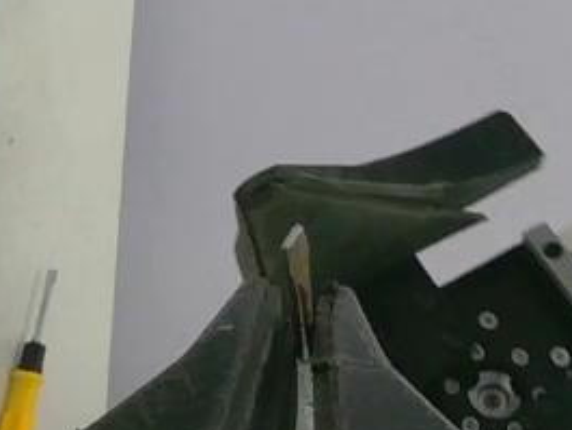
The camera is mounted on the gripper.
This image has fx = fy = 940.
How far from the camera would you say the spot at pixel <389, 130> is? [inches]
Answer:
The depth is 31.2 in.
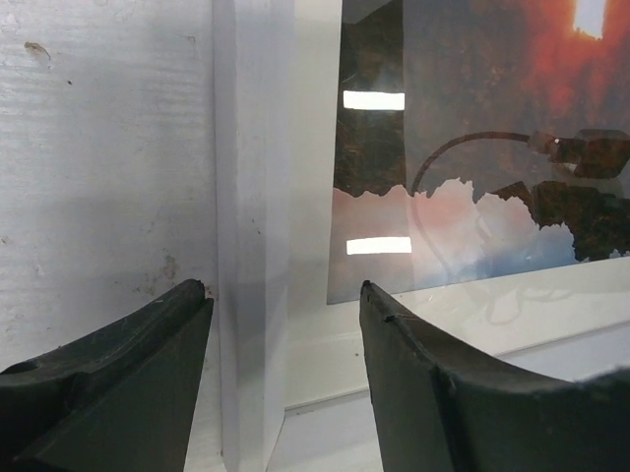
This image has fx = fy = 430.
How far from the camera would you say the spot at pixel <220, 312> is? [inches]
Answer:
The depth is 6.6 in.
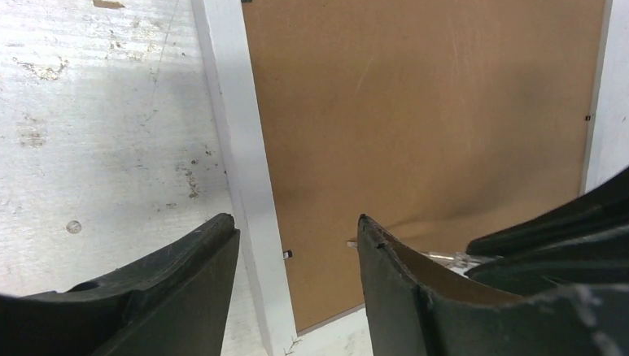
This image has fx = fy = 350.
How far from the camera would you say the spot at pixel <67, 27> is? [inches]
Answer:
The depth is 6.1 in.
